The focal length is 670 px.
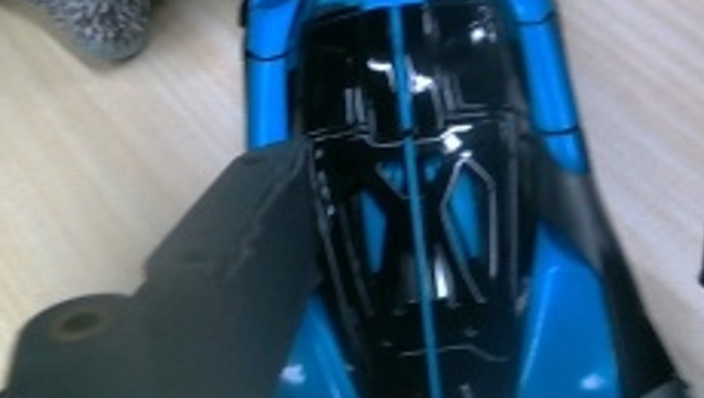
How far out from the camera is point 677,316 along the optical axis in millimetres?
121

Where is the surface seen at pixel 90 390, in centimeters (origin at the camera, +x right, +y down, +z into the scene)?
(-2.2, 1.6, 6.2)

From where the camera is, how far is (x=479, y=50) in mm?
117

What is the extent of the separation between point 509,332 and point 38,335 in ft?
0.200

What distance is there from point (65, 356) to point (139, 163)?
3.84 inches

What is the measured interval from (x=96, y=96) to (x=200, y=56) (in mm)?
26

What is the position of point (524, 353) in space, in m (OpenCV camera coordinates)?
(0.026, 0.023, 0.097)

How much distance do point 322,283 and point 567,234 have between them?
0.039 metres

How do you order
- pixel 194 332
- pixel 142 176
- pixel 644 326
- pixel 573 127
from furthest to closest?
1. pixel 142 176
2. pixel 573 127
3. pixel 644 326
4. pixel 194 332

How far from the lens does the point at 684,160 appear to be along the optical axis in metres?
0.133

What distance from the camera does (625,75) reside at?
143 millimetres

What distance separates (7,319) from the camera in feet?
0.491

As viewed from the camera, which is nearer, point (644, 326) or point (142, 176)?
point (644, 326)

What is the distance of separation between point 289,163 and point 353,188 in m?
0.024

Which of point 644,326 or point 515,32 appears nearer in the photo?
point 644,326

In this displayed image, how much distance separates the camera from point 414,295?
102 mm

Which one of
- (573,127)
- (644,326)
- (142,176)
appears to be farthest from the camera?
(142,176)

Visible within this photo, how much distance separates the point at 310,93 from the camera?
0.124 meters

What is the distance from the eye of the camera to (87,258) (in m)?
0.152

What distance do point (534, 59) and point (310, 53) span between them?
0.043m

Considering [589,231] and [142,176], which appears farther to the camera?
[142,176]

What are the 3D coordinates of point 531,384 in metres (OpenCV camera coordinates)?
(0.026, 0.027, 0.095)

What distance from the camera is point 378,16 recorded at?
0.123 m
